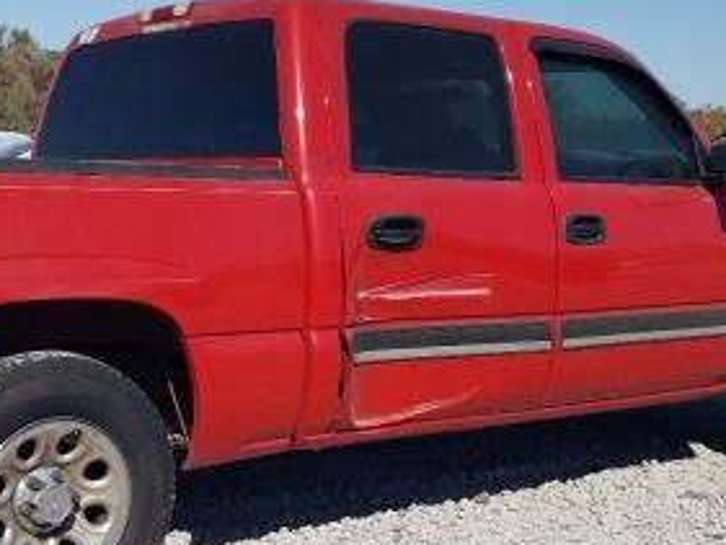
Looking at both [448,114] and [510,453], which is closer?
[448,114]

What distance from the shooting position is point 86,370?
3.22 metres

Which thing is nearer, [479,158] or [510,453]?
[479,158]

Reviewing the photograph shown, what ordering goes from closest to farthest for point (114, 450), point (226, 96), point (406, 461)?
1. point (114, 450)
2. point (226, 96)
3. point (406, 461)

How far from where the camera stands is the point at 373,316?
3840mm

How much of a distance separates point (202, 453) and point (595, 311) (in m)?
1.76

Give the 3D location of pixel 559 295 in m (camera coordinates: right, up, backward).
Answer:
(0.73, -0.09, -4.44)

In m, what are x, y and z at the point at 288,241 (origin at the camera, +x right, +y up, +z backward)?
(-0.24, 0.10, -3.62)

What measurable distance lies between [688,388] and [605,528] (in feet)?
2.92

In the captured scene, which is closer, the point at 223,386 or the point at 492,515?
the point at 223,386

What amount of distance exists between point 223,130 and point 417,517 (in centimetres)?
171

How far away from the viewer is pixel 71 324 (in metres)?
3.36

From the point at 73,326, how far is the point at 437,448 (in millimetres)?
2685

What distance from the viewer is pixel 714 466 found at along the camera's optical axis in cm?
568

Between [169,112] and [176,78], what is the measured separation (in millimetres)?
128

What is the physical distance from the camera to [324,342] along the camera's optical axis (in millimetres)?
3721

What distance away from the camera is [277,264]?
141 inches

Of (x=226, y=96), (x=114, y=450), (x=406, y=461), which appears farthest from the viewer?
(x=406, y=461)

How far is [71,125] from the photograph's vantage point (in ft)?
15.5

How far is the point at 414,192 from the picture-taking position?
3.98m

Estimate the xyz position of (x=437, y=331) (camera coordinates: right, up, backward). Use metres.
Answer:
(0.25, -0.21, -4.03)

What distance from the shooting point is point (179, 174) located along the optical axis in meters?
3.42

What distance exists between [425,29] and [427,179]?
2.10 ft
